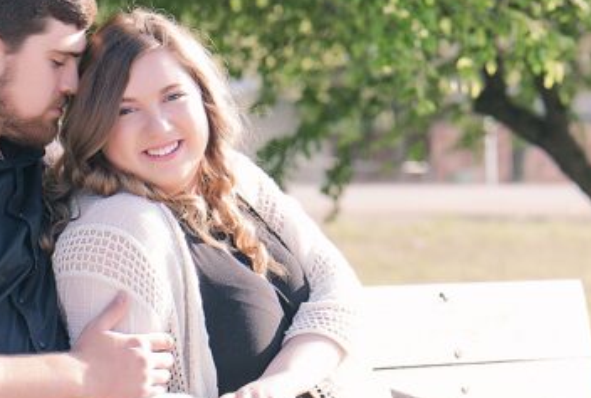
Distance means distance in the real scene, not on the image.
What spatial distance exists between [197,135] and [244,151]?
911 millimetres

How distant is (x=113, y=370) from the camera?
6729mm

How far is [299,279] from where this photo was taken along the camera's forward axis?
7.67 metres

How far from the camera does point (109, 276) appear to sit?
7026 mm

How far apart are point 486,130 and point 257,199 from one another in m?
9.44

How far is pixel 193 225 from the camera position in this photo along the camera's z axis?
735 centimetres

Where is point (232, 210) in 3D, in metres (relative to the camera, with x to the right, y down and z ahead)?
(-0.13, 0.02, 7.48)

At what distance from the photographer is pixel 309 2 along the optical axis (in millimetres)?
14229

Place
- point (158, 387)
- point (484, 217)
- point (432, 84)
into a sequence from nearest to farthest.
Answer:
point (158, 387)
point (432, 84)
point (484, 217)

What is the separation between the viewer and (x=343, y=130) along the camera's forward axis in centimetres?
1661

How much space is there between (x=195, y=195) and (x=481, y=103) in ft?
27.1

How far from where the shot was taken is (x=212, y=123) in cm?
759

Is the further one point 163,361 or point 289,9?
point 289,9

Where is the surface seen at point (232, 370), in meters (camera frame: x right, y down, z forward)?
(-0.12, 0.33, 7.24)

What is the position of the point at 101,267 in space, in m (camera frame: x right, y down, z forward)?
(-0.37, 0.13, 7.03)

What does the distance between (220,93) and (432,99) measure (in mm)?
6450

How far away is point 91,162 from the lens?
7408 mm

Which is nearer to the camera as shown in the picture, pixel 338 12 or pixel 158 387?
pixel 158 387

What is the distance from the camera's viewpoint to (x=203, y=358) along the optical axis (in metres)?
7.14

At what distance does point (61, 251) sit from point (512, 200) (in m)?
38.2

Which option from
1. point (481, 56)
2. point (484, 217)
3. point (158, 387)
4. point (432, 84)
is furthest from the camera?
point (484, 217)

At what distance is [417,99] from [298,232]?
20.0ft

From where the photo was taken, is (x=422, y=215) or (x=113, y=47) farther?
(x=422, y=215)
